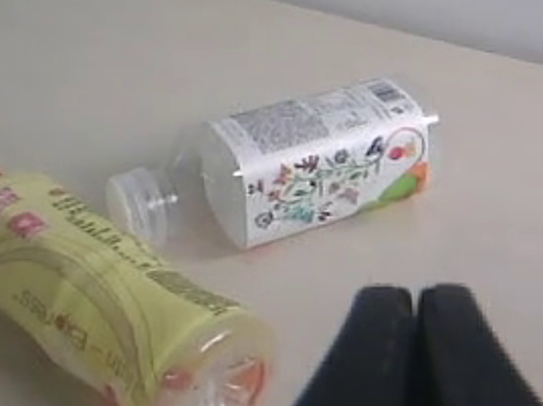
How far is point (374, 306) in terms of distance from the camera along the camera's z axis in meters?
0.111

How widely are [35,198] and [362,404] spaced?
16.35 inches

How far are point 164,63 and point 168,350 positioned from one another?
36.3 cm

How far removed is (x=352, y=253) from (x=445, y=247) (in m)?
0.051

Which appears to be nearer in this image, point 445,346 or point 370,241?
point 445,346

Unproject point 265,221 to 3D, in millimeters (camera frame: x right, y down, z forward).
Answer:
(-3, 9, 530)

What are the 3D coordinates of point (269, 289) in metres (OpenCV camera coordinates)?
(0.000, 0.044, 0.522)

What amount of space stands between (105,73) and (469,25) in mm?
272

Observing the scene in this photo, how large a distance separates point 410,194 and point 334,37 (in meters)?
0.229

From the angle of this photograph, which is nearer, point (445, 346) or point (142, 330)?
point (445, 346)

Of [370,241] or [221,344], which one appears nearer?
[221,344]

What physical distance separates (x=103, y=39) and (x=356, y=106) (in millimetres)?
284

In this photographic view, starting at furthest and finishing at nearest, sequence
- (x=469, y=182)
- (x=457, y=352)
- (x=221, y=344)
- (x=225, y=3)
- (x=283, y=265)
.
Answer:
(x=225, y=3)
(x=469, y=182)
(x=283, y=265)
(x=221, y=344)
(x=457, y=352)

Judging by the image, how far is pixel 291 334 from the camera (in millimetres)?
494

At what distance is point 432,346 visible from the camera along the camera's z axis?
0.329 feet

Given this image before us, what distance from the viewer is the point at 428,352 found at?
0.100 metres

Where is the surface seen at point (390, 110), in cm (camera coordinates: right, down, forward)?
(6.5, -5.1, 54.7)

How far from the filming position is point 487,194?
583mm

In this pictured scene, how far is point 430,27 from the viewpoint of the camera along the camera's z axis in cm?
76.6

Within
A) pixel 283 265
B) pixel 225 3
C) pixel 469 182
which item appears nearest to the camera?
pixel 283 265

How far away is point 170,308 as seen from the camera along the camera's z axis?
0.419 metres

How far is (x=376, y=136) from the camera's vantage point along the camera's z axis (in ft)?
1.758

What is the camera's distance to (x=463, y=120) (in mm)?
656
